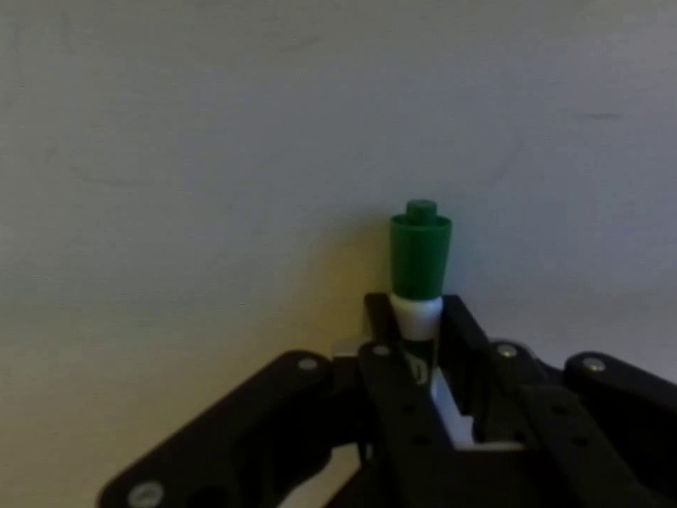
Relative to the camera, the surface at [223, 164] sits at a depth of 0.164m.
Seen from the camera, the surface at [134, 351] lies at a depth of 0.188m.
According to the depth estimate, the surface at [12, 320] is 0.187m from the camera.
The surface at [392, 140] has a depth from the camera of 0.159m.
